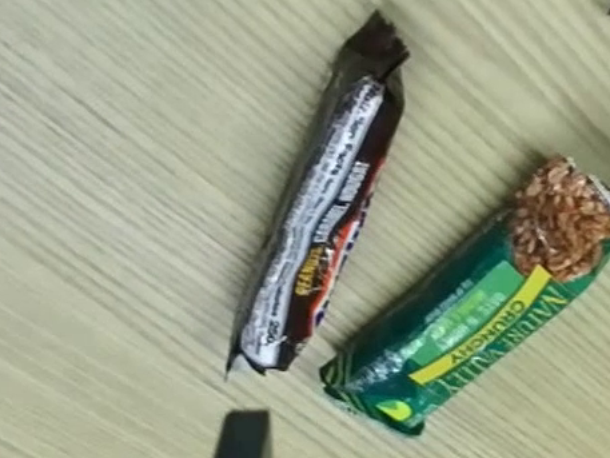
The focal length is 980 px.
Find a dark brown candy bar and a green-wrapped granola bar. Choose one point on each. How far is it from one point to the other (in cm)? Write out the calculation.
Dark brown candy bar: pixel (321, 219), depth ≈ 32.4 cm
Green-wrapped granola bar: pixel (469, 323), depth ≈ 35.7 cm
Gap across the image ≈ 6.3 cm
Depth gap = 35.7 - 32.4 = 3.3 cm
Straight-line distance = √(gap across the image² + depth gap²) = √(6.3² + 3.3²) = 7.1 cm
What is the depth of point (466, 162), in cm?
34.8
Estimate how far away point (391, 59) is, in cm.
30.0
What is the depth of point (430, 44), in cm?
32.2
